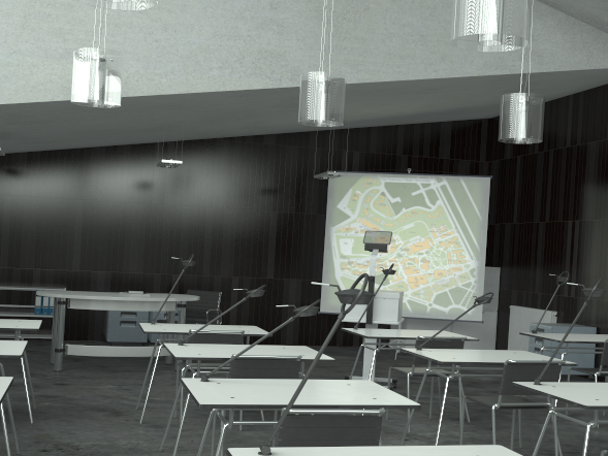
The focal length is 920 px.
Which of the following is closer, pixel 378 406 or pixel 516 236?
pixel 378 406

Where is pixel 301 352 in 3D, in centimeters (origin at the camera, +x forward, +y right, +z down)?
(542, -1, 74)

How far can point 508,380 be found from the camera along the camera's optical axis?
5207mm

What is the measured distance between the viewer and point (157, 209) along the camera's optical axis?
38.2 ft

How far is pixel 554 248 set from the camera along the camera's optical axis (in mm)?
10820

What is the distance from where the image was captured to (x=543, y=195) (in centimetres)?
1118

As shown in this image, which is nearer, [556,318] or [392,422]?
[392,422]

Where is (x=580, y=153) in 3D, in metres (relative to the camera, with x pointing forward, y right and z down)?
(10.43, 3.16, -0.85)

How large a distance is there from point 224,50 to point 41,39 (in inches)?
58.3

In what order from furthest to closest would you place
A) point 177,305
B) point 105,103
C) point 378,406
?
point 177,305 > point 105,103 > point 378,406

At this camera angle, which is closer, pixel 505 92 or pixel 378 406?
pixel 378 406

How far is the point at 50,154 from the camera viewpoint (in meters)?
11.4

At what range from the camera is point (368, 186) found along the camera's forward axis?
450 inches

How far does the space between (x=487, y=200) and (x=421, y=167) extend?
160 centimetres

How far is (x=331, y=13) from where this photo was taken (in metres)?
8.10

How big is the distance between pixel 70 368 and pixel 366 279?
6858 mm

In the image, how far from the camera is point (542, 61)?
28.1 ft

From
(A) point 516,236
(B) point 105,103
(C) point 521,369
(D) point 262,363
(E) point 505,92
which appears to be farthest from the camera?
(A) point 516,236

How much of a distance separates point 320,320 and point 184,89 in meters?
5.17

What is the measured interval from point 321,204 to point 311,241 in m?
0.51

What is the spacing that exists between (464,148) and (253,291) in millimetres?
7850

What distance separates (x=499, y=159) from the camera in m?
12.5

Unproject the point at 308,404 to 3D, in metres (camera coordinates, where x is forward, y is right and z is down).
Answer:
(3.56, 0.02, 0.69)
